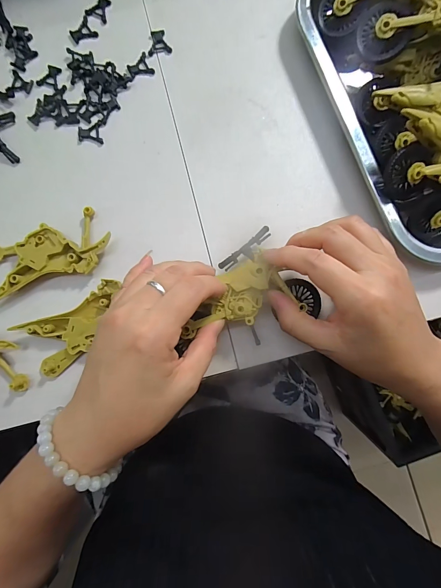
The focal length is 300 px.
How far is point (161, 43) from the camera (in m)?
0.262
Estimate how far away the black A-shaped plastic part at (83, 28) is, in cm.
26.6
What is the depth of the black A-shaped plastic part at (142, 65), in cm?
26.1
